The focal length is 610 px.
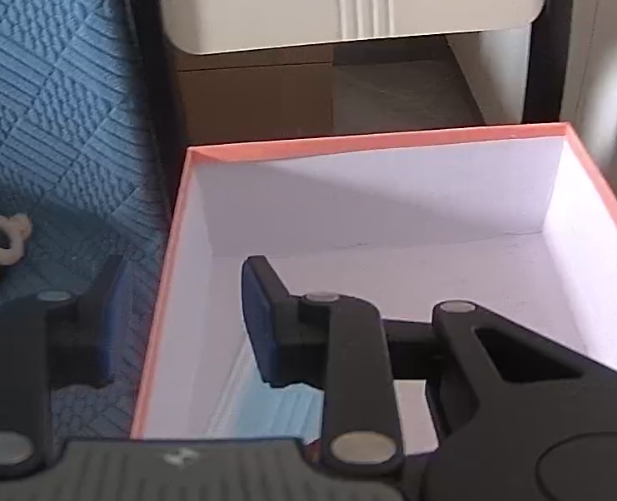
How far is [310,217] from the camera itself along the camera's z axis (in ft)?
1.679

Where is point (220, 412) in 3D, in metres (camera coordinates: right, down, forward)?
(-0.058, 0.117, 0.432)

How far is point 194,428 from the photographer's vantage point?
1.391 feet

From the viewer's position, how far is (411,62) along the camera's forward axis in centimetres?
138.4

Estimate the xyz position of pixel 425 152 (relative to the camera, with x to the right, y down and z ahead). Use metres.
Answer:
(0.092, -0.073, 0.475)

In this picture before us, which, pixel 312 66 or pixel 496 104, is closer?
pixel 312 66

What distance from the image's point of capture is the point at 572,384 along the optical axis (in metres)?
0.074

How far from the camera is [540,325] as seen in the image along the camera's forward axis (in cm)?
47.5

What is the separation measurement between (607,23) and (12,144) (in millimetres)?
620

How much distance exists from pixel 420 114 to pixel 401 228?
774mm

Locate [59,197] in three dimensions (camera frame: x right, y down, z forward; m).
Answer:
(-0.224, -0.044, 0.530)

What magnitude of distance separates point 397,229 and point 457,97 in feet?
2.710

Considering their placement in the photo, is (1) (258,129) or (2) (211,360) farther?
(1) (258,129)

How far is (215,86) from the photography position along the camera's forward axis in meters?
0.971

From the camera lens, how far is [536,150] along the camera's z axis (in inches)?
18.62

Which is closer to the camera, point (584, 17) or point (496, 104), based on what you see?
point (584, 17)

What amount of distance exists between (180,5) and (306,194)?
17.7 cm

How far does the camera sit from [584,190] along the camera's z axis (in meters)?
0.442

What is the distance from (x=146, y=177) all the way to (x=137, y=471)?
470 millimetres

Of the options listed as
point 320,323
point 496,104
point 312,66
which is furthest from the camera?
point 496,104

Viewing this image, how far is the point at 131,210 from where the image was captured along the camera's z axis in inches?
20.78

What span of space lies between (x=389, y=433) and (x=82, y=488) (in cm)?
3.2

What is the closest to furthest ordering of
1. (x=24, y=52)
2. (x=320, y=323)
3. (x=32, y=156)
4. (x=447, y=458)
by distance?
(x=447, y=458) → (x=320, y=323) → (x=24, y=52) → (x=32, y=156)
